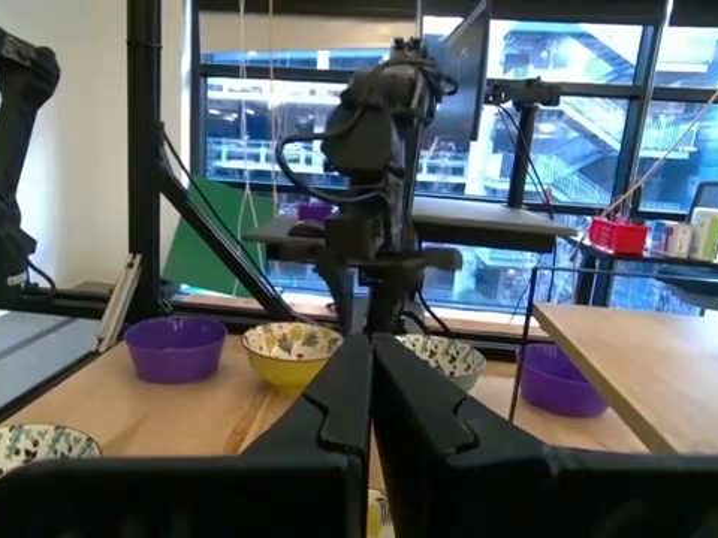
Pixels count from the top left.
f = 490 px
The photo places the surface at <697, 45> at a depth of 328 cm.
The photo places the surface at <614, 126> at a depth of 339 cm.
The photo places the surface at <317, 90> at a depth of 324 cm.
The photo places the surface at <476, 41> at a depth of 115 cm.
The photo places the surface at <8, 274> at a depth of 72 cm.
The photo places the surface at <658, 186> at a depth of 341 cm.
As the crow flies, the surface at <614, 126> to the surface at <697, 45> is 69 cm.
